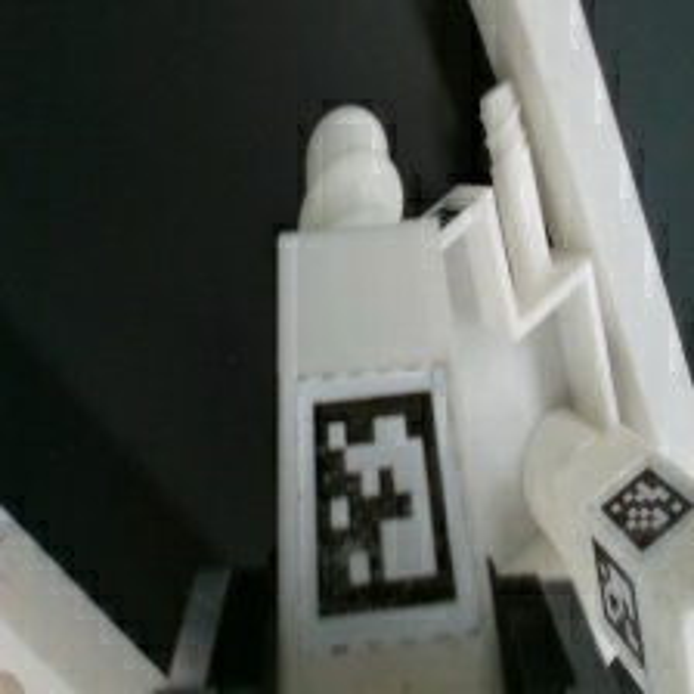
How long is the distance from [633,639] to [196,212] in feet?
0.565

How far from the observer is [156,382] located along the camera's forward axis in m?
0.189

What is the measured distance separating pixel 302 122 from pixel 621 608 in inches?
5.81

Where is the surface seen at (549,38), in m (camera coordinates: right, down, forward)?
(0.071, -0.061, 0.176)

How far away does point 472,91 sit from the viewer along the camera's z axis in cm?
19.9

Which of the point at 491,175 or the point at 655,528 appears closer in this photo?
the point at 655,528

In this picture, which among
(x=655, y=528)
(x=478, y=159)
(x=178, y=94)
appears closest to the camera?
(x=655, y=528)

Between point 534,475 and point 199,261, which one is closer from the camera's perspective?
point 199,261

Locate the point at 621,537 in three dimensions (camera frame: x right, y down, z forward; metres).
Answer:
(0.088, 0.036, 0.160)

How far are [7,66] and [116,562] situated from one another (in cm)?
10.9

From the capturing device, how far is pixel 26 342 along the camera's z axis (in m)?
0.179

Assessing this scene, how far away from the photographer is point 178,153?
0.596ft

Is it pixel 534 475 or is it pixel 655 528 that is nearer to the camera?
pixel 655 528

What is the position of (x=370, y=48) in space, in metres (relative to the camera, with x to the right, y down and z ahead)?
(0.007, -0.064, 0.190)

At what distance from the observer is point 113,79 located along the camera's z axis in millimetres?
175

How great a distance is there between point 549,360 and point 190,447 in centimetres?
15.5

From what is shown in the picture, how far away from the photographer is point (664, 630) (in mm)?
141

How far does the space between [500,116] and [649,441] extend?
0.100 m

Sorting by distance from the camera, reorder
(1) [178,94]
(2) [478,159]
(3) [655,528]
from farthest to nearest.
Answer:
1. (2) [478,159]
2. (1) [178,94]
3. (3) [655,528]

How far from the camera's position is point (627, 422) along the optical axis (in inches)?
8.12

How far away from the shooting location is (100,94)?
17.5cm

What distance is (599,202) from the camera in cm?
18.6

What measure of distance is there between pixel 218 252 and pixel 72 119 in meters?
0.056
